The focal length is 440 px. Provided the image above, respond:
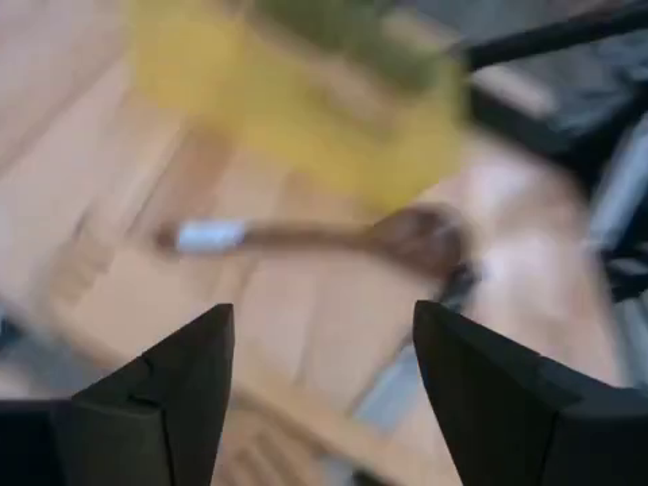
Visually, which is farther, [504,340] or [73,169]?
[73,169]

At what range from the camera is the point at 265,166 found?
0.330m

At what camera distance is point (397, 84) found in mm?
447

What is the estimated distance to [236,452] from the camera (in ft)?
0.681

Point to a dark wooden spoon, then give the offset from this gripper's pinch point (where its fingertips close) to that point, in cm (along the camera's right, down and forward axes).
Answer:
(388, 236), offset (4.6, -2.5, 22.6)

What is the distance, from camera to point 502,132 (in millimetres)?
516

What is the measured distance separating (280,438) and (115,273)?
0.406ft

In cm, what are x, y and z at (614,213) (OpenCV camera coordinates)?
(30.6, -3.1, 48.3)

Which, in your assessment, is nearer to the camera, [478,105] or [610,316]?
[610,316]

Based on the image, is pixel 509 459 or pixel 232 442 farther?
pixel 232 442

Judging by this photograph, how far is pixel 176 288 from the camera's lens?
0.786ft

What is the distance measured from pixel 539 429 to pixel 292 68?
0.393 metres

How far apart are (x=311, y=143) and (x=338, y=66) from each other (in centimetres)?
14.7

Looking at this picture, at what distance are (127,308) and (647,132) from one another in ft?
1.722

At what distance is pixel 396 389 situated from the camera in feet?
0.864

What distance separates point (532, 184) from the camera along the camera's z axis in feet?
1.629

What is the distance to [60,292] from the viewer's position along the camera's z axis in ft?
0.696

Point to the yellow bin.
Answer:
(301, 93)

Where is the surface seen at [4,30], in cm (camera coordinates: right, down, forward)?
(-22.7, -15.2, 29.3)
